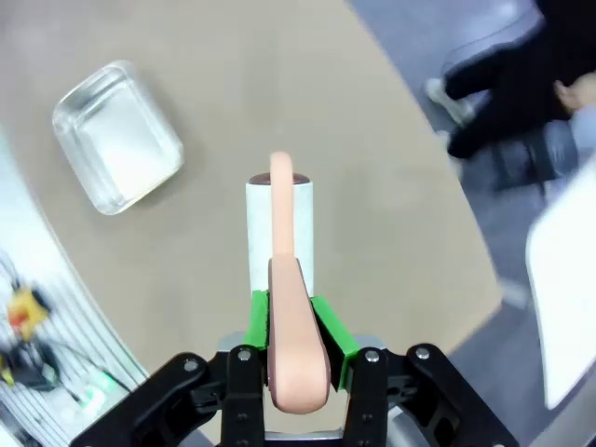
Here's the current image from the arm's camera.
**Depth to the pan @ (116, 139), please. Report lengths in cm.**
42.2 cm

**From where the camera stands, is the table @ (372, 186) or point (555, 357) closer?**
the table @ (372, 186)

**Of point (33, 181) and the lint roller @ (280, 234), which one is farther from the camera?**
point (33, 181)

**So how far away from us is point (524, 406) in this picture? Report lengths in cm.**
167.1 cm

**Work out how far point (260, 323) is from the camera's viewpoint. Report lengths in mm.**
130 mm

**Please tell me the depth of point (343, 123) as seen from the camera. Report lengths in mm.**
485 mm

